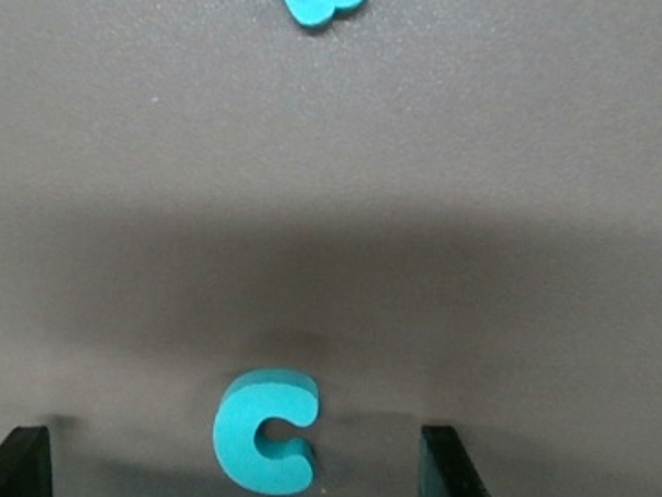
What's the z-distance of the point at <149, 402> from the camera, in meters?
0.155 meters

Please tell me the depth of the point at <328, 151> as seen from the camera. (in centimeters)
14.5 centimeters

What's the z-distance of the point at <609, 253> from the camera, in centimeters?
14.9 centimeters

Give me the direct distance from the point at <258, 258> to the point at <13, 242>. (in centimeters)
5.3 centimeters

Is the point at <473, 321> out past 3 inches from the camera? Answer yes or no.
yes

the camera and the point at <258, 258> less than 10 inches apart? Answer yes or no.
yes

